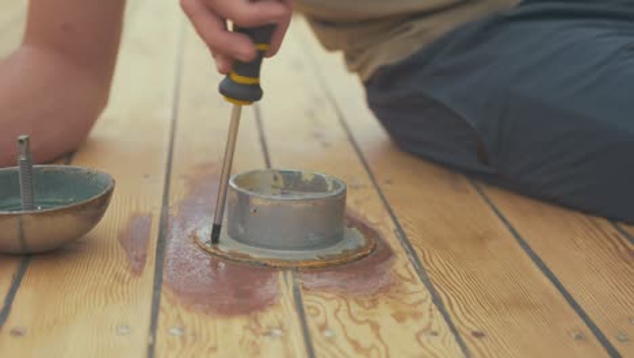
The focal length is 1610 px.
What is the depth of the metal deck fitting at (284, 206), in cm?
130.7
